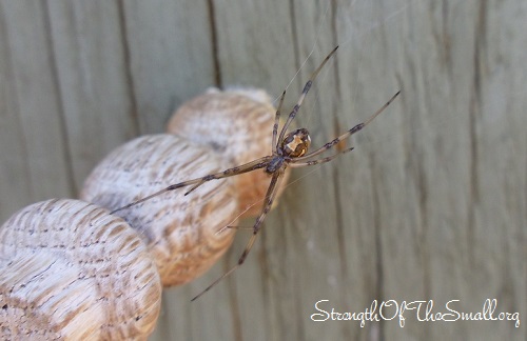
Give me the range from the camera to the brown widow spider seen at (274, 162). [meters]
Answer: Depth: 0.083m.
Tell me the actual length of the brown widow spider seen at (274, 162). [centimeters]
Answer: Roughly 2.7cm at its longest.
